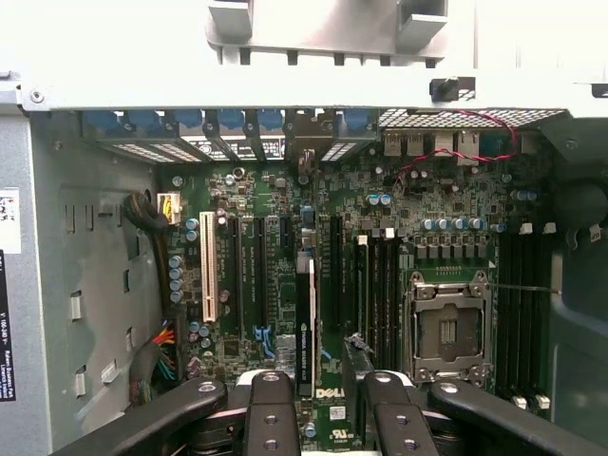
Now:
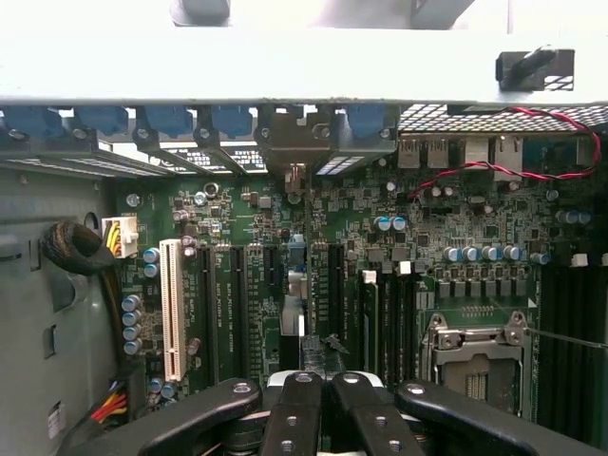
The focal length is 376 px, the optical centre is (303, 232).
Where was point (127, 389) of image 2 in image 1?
[175, 326]
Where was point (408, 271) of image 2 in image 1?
[392, 235]
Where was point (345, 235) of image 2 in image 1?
[343, 209]
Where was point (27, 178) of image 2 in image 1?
[116, 159]
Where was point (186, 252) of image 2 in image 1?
[220, 221]
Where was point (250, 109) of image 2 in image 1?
[281, 111]
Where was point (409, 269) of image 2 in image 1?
[393, 234]
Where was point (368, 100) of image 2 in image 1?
[355, 106]
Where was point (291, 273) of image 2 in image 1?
[303, 229]
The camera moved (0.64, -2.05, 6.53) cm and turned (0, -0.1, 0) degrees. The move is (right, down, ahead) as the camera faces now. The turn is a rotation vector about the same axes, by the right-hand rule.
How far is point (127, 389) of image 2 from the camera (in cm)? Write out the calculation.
Match in image 1: (175, 326)
Lens distortion: small
Without the rotation = (175, 326) rotated by (0, 0.1, 0) degrees = (176, 326)
Shift in y = 326 - 389 = -63 px
Pixels from centre = 326 - 232 = 94 px
Depth = (focal length × move down - pixels from centre × move ahead) / shift = (376 × (-2.05) - 94 × 6.53) / (-63) = (-770.8 - 613.82) / (-63) = -1384.62 / (-63) = 22.0 cm
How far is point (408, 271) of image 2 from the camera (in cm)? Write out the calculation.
Match in image 1: (392, 235)
Lens distortion: small
Without the rotation = (392, 235) rotated by (0, 0.1, 0) degrees = (393, 235)
Shift in y = 235 - 271 = -36 px
Pixels from centre = 235 - 232 = 3 px
Depth = (focal length × move down - pixels from centre × move ahead) / shift = (376 × (-2.05) - 3 × 6.53) / (-36) = (-770.8 - 19.59) / (-36) = -790.39 / (-36) = 22.0 cm
